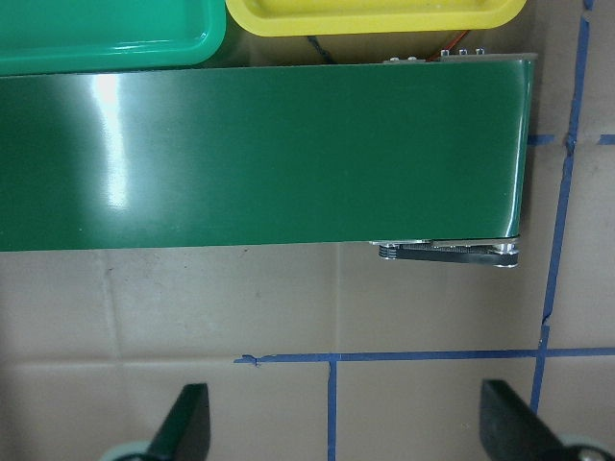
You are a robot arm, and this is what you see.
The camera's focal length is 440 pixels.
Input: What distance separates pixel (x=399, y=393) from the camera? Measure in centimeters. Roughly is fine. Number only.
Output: 52
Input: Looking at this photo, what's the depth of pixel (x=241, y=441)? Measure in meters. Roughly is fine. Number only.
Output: 0.54
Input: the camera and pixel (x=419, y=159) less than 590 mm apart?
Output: Yes
